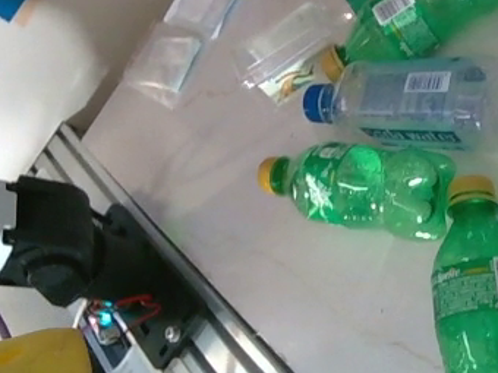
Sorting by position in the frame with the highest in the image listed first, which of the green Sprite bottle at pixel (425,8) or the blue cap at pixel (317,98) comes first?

the green Sprite bottle

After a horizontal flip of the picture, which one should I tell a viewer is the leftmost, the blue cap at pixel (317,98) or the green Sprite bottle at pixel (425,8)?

the green Sprite bottle

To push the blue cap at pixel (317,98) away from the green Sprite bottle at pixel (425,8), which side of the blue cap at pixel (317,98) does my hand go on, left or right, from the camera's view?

right

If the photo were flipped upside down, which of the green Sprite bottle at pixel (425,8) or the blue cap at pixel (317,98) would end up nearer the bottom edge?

the green Sprite bottle

